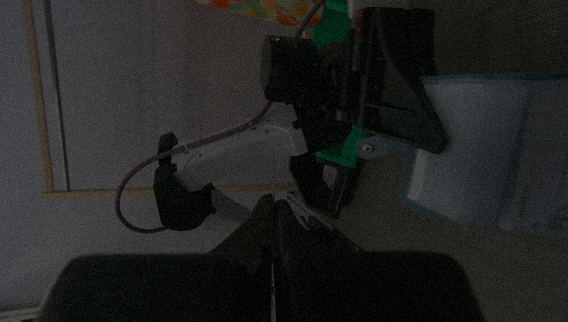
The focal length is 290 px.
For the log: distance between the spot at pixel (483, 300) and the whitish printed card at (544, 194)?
About 0.174 m apart.
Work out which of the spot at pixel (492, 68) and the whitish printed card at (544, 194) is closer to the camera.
The nearer one is the whitish printed card at (544, 194).
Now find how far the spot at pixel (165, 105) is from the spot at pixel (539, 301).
The distance is about 0.855 m.
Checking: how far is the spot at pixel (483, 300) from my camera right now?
Somewhere near 0.302 m.
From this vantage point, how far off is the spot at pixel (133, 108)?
I'd estimate 0.811 m.
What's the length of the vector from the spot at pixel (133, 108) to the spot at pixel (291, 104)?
Close to 0.624 m.
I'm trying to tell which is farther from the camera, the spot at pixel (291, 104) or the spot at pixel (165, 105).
It would be the spot at pixel (165, 105).
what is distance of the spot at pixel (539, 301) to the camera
The camera is 0.252 m from the spot at pixel (539, 301).
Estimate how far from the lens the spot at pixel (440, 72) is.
Looks like 0.352 m.
